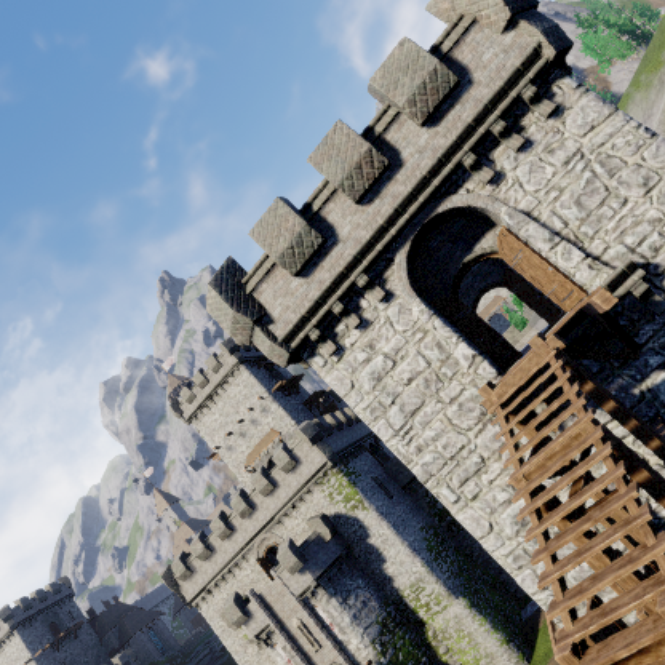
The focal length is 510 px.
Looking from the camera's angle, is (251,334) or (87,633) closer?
(251,334)

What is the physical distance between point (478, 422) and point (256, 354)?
1972 inches

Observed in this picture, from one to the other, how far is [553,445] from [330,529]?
1384 inches

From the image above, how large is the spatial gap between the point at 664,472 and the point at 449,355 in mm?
5269

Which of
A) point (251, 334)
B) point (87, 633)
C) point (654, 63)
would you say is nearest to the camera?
point (251, 334)

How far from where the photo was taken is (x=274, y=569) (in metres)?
39.7

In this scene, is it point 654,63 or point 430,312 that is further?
point 654,63

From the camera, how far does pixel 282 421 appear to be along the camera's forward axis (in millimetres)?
55811

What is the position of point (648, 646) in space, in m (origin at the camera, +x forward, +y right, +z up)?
(5.59, 3.33, -3.33)

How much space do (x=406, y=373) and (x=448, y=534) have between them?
127 feet

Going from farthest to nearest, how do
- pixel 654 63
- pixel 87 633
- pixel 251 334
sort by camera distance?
pixel 87 633 → pixel 654 63 → pixel 251 334

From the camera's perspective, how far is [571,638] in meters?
6.22

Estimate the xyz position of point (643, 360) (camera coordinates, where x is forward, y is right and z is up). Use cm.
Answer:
(1199, 701, -63)

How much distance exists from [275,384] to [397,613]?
91.0 ft

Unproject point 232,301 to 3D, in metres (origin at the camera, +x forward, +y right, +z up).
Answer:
(14.49, -2.88, 0.89)

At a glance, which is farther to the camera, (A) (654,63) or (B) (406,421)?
(A) (654,63)

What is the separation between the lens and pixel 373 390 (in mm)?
14009

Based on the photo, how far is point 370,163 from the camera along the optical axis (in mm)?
13302

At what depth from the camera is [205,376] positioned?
2303 inches

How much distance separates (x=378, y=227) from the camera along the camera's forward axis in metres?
13.5

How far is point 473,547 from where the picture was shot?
46012mm

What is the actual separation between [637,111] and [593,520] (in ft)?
246

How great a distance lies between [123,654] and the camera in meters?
69.5
